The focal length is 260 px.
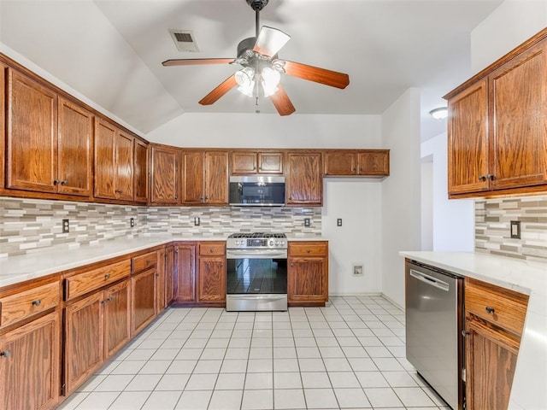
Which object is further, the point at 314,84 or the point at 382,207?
the point at 382,207

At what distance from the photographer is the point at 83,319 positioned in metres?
1.68

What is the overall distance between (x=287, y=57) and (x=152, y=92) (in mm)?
1592

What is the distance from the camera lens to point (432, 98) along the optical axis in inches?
128

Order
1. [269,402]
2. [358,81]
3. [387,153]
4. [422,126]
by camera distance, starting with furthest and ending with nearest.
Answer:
[422,126] → [387,153] → [358,81] → [269,402]

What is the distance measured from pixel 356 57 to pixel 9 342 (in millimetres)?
3117

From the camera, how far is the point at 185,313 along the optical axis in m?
3.04

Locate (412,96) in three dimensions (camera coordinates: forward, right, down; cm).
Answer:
(297, 161, -125)

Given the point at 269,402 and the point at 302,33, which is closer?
the point at 269,402

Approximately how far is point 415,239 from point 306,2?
246 cm

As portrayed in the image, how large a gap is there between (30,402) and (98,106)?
2.49 meters

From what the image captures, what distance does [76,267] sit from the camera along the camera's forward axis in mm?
1626

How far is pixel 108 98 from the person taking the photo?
2609 millimetres

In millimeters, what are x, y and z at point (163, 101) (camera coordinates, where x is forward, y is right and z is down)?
(3184, -1363, -1289)

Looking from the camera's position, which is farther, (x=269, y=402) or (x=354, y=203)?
(x=354, y=203)

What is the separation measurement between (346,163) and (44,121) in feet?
10.1

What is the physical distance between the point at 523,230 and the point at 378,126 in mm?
2521

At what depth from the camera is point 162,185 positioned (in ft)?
11.0

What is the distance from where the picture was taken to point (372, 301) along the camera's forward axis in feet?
11.3

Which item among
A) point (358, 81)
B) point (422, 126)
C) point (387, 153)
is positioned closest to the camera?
point (358, 81)

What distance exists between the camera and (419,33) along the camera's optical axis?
2092 mm

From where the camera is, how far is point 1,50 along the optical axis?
170 cm

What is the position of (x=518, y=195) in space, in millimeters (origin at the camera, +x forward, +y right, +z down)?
(1616, 1543, -62)
